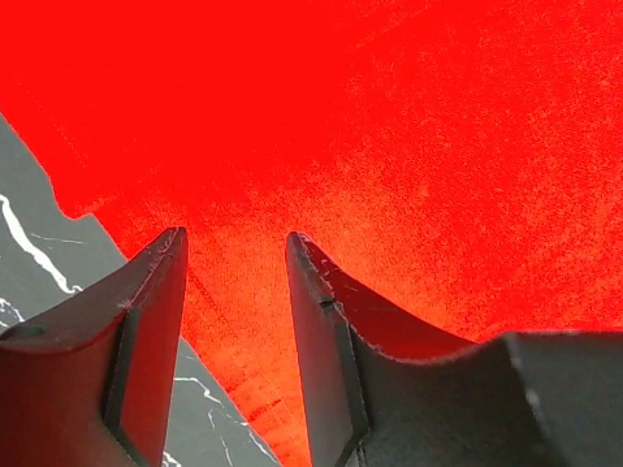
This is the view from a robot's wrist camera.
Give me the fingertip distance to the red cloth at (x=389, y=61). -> 0.072m
